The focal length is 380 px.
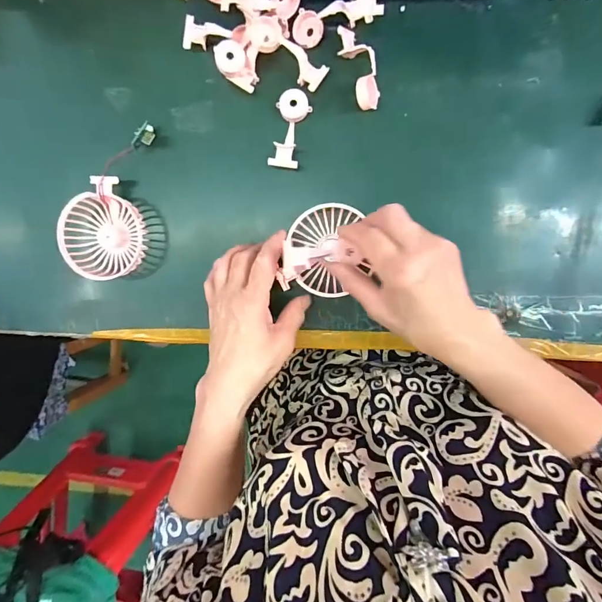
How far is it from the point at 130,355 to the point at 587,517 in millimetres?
1171

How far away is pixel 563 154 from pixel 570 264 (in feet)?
0.352

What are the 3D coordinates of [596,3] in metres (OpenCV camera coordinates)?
(0.269, -0.270, 0.338)

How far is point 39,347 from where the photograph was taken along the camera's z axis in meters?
0.751

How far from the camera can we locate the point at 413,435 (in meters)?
0.322

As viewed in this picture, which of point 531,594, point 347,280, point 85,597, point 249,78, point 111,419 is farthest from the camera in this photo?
point 111,419

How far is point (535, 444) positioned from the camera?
0.284 metres

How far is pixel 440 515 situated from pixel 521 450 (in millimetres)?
94

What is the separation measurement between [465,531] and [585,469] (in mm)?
152

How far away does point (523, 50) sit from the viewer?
34.8 cm

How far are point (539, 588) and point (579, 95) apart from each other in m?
0.403

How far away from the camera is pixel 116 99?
1.302 ft

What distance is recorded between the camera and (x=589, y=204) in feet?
1.182

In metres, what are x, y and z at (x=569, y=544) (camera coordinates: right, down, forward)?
(0.151, 0.137, 0.217)

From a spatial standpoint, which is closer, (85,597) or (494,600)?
(494,600)

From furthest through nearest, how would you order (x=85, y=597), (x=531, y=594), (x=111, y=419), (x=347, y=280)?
(x=111, y=419), (x=85, y=597), (x=347, y=280), (x=531, y=594)

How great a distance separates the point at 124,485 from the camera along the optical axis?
1.190m

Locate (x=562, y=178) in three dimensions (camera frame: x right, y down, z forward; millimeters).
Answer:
(255, -120, 366)

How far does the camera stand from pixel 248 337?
319 millimetres

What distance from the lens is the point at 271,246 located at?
34.9 centimetres

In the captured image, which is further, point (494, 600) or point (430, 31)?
point (430, 31)

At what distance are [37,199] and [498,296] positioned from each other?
663 millimetres

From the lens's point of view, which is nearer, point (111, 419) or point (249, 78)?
point (249, 78)
